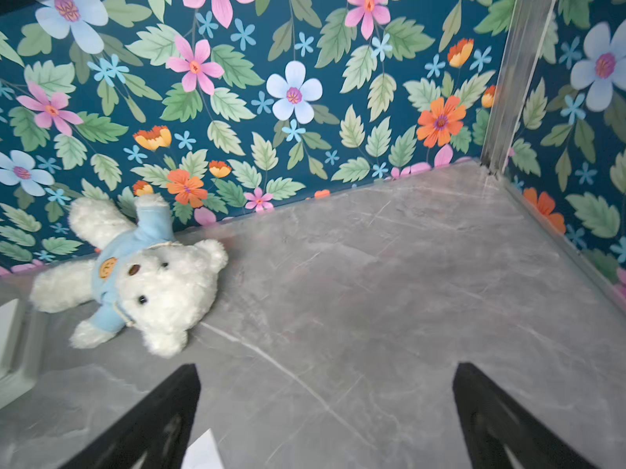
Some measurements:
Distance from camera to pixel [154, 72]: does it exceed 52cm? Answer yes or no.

No.

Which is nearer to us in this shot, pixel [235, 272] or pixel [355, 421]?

Pixel [355, 421].

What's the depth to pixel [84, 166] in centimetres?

~48.3cm.

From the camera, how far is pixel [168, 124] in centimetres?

~43.2cm.

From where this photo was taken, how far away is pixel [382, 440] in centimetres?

~25.8cm.

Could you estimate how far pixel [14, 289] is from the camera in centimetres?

~57.9cm.

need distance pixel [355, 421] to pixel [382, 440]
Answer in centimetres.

~2.9cm.

